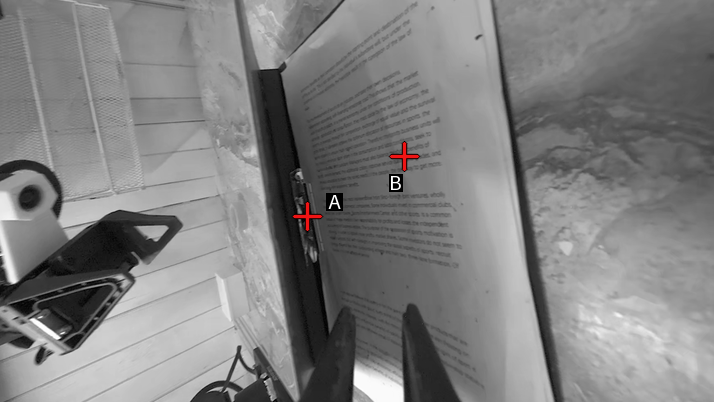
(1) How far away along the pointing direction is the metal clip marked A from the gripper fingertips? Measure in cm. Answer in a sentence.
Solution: The fingertips would draw even with the metal clip marked A after a forward move of 16.9 centimetres.
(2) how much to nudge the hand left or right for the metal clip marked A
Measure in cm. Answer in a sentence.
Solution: Lining my fingers up with the metal clip marked A takes a sideways move of 6.6 centimetres to the left.
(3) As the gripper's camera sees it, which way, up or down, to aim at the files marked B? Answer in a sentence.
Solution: To point right at the files marked B, the image-frame shift for the gripper is up.
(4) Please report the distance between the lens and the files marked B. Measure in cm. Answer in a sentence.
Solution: The range from the camera to the files marked B is 17.9 centimetres.
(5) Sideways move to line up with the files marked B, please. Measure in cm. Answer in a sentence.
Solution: The left/right displacement of the files marked B relative to the tool tip is 2.1 centimetres to the right.
